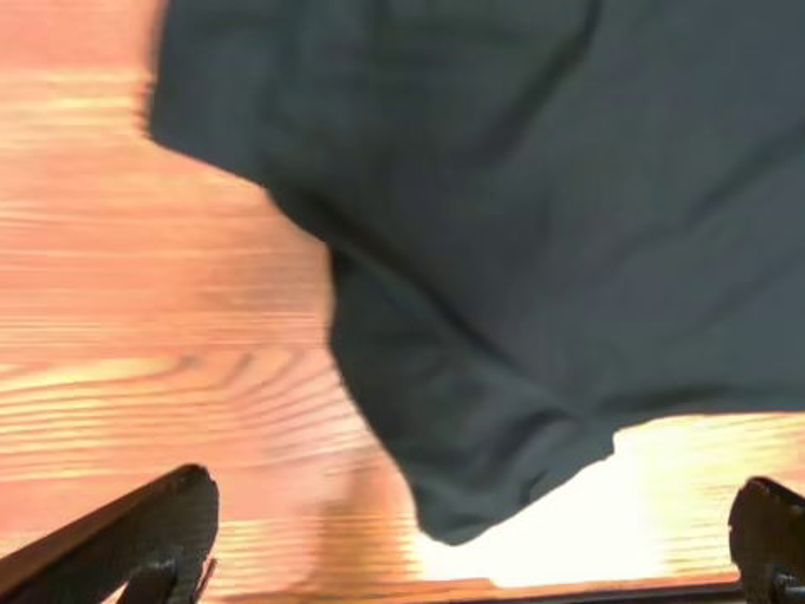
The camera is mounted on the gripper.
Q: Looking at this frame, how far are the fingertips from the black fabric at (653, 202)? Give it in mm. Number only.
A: 253
